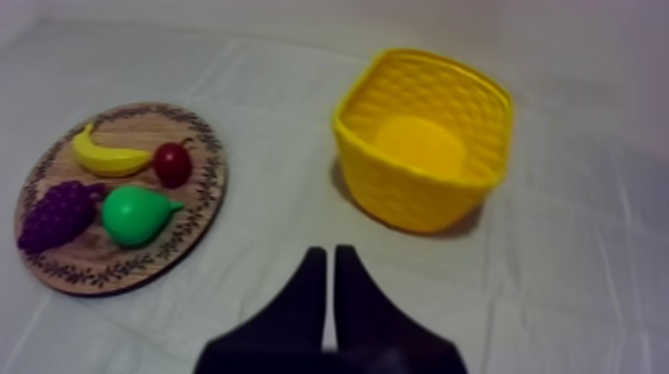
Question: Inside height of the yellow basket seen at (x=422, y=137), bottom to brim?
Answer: 10.5 cm

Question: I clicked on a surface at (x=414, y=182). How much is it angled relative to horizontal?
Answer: 85°

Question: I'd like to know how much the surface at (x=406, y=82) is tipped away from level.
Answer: 86°

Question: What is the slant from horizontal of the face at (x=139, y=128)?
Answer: 10°

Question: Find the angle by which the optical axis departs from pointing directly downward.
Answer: 39°

